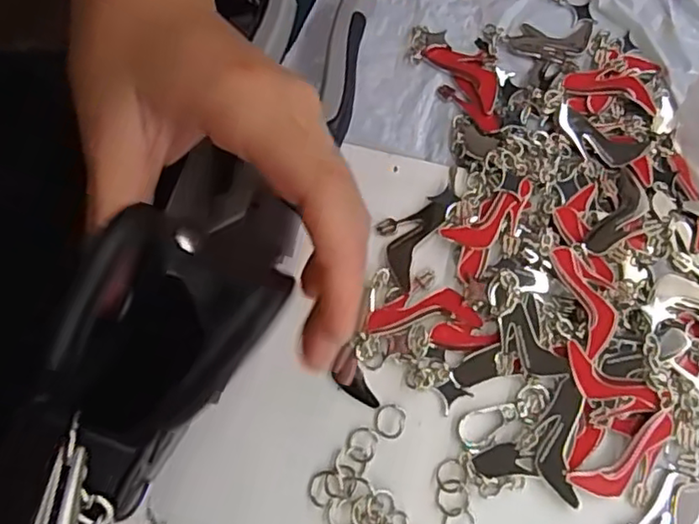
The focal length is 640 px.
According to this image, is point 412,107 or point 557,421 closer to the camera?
point 557,421

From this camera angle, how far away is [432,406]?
0.867 feet

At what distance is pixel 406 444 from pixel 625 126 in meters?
0.173

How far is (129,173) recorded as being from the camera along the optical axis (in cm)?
21.2

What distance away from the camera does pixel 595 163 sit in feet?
0.913

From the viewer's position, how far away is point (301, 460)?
264mm

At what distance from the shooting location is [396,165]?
291mm

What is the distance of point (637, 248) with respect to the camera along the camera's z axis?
0.868 ft

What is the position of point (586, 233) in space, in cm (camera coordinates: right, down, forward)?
(10.4, -1.2, 26.8)

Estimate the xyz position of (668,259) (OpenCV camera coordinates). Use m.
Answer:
(0.141, 0.000, 0.266)

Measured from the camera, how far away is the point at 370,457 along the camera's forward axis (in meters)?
0.262

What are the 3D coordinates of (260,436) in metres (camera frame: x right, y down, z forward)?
(-0.031, 0.065, 0.267)

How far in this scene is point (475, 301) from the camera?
268 mm

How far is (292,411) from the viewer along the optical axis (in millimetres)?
267

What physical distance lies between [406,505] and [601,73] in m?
0.209

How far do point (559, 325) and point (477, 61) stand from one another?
5.18 inches

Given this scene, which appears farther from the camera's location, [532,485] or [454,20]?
[454,20]

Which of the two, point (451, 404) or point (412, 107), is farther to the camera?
point (412, 107)

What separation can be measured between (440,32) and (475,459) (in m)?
0.198

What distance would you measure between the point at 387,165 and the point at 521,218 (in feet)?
0.215

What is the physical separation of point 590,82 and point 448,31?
7.6cm
